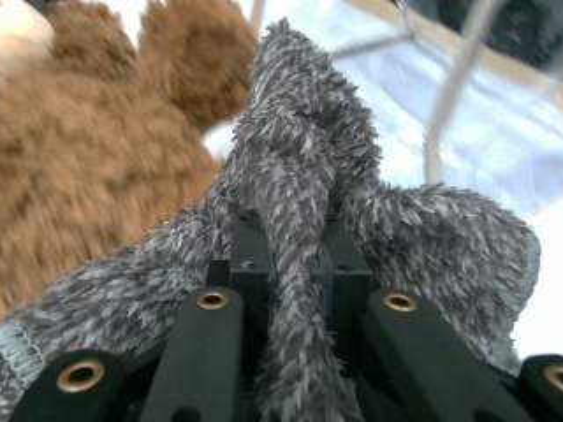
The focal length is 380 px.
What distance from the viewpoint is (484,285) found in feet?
0.307

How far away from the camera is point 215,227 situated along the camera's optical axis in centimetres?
10.0

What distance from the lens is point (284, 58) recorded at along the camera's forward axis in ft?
0.396

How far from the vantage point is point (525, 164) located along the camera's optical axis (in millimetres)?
297

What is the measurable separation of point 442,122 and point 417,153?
51 mm

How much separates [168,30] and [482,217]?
0.465 ft

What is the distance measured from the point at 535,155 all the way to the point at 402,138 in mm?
97

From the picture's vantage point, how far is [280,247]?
0.275 ft

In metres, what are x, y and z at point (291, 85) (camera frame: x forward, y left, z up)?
(0.110, -0.002, 0.036)

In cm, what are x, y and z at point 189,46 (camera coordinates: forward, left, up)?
(16.4, 4.1, 7.2)

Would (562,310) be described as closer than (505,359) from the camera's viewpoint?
No

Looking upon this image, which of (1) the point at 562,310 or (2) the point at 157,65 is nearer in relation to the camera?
(2) the point at 157,65

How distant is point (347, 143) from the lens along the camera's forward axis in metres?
0.112

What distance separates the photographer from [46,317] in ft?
0.238

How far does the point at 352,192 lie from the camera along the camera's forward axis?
104 millimetres

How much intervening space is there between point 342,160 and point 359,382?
60 millimetres

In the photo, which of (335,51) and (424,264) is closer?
(424,264)

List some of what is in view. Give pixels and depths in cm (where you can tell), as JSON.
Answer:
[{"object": "bear", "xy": [32, 176]}, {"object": "cloth", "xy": [305, 113], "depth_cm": 10.5}]
